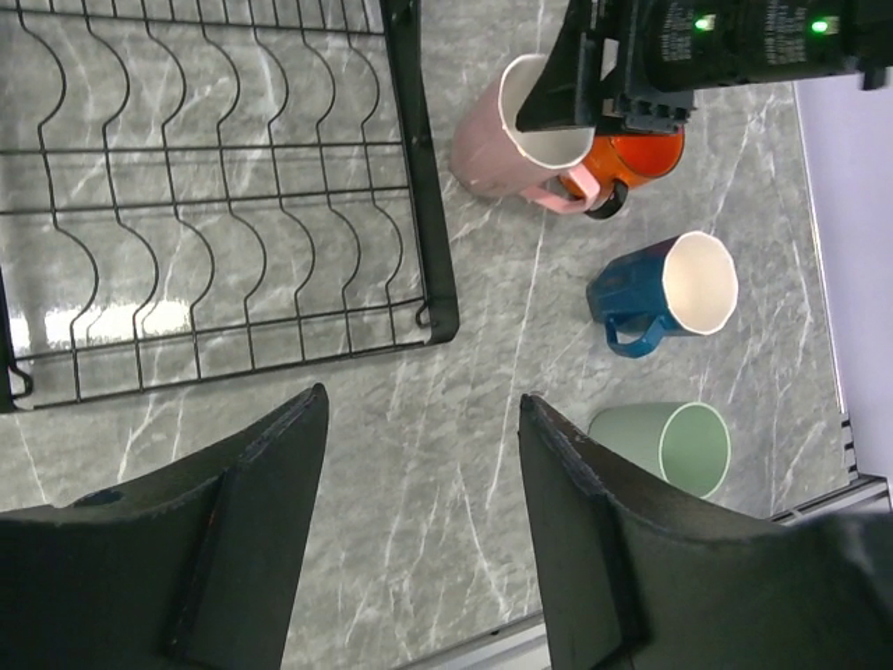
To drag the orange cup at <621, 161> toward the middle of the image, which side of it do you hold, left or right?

left

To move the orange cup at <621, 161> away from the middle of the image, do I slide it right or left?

right

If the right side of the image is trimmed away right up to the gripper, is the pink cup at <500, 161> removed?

yes

